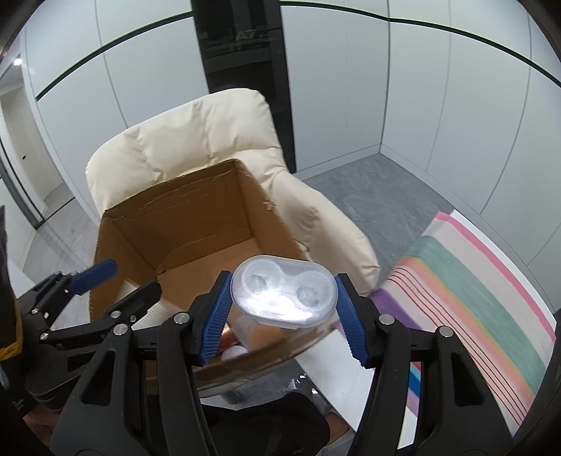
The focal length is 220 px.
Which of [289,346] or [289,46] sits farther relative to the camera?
[289,46]

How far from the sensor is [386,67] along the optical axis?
1009mm

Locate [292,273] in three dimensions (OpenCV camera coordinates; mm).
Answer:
(6, 28, 116)

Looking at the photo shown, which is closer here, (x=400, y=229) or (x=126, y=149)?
(x=126, y=149)

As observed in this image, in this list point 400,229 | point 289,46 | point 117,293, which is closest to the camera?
point 117,293

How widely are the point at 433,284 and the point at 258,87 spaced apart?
965 mm

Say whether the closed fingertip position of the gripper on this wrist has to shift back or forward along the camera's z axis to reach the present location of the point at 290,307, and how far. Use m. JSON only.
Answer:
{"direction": "back", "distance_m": 0.025}

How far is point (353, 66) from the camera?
3.057ft

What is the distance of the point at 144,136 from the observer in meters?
0.43

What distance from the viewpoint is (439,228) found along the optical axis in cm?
42.2

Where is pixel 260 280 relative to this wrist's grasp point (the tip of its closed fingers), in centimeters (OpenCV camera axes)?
(-1.2, -0.5, -1.8)

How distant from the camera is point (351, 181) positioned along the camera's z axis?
50.71 inches

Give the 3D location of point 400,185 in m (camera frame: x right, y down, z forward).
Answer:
(0.761, -0.227, 1.218)

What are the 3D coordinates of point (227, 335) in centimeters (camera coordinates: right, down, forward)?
(-8.8, 18.7, 31.2)

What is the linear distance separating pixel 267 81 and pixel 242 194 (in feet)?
2.33

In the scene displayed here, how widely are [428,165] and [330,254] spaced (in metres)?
1.21

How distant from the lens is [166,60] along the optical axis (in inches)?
22.40

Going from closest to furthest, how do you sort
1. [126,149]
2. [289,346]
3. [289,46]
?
[289,346]
[126,149]
[289,46]

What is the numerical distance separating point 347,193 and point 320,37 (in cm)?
89.1

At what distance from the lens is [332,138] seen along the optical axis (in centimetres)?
122.1

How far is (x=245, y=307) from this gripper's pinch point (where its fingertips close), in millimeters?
33

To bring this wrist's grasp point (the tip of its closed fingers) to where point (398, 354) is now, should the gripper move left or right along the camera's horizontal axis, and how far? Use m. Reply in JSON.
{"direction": "right", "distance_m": 0.037}

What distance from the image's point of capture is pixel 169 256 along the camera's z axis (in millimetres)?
446

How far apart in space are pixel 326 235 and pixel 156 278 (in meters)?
0.40

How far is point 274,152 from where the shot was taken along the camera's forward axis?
51.9cm

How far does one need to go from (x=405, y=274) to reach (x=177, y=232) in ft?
1.53

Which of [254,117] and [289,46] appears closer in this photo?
[254,117]
